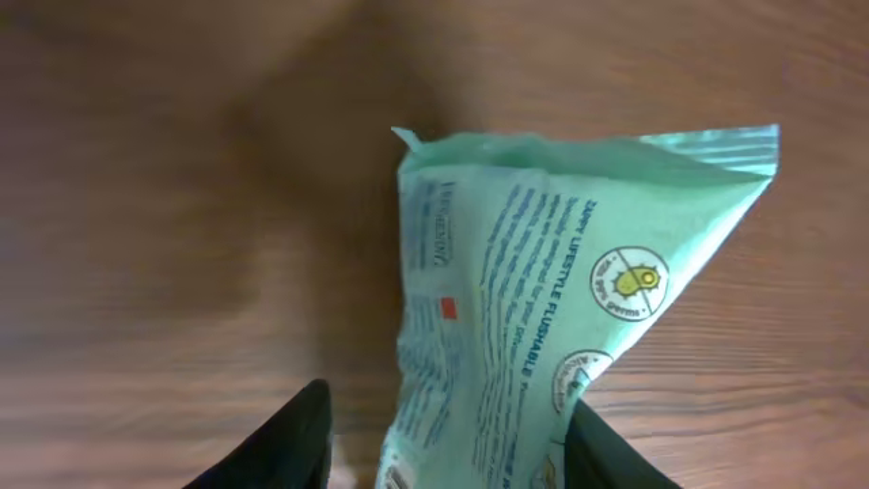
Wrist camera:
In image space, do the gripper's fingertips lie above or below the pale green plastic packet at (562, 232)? below
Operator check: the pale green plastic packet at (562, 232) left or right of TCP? right
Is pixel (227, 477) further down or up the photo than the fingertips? down
